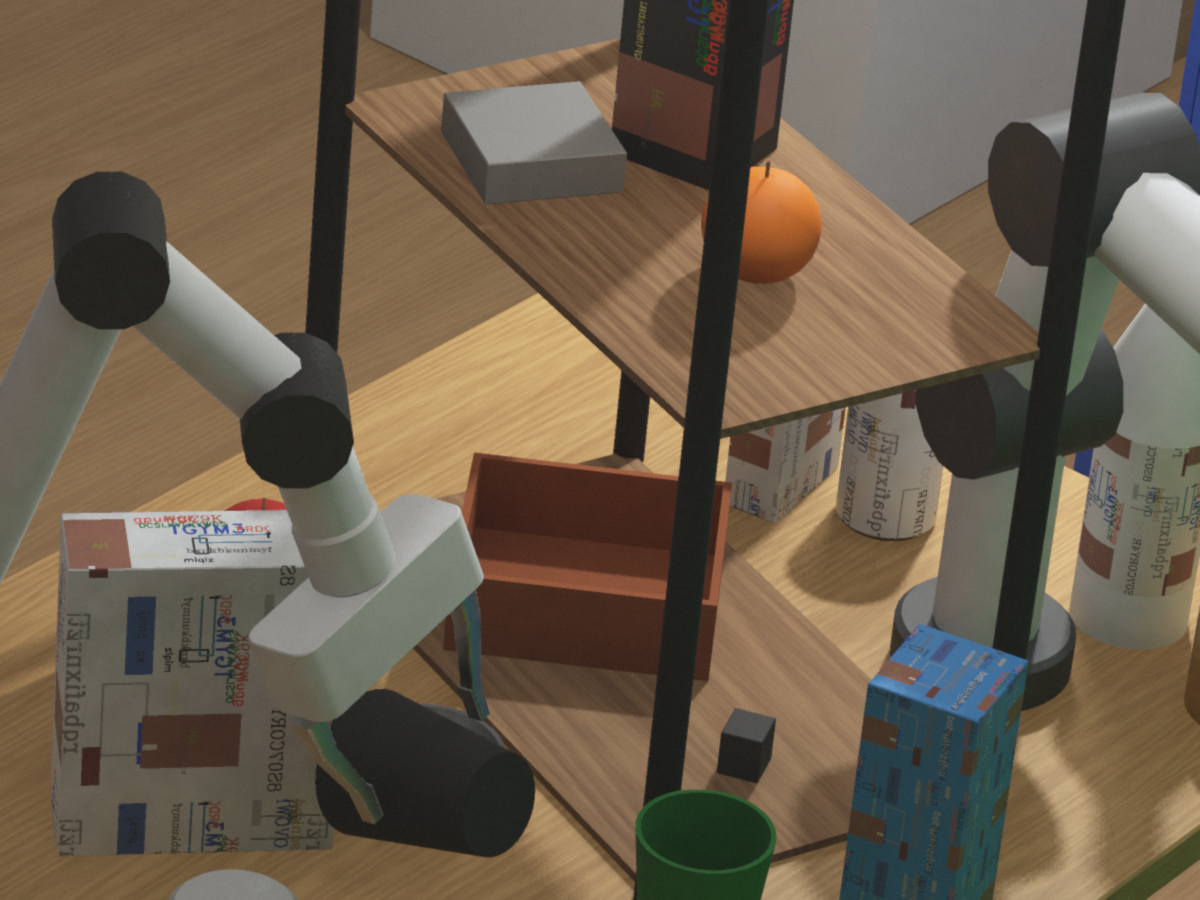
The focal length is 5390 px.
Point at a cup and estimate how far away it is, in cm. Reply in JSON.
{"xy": [427, 779], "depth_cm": 297.1}
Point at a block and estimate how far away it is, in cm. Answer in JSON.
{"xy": [746, 745], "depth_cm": 321.9}
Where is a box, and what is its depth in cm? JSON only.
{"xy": [533, 142], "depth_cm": 317.6}
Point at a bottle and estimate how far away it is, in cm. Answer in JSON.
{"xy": [1144, 498], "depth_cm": 334.1}
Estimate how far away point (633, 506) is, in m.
3.420
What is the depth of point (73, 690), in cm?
306.1
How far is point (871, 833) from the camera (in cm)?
302.0
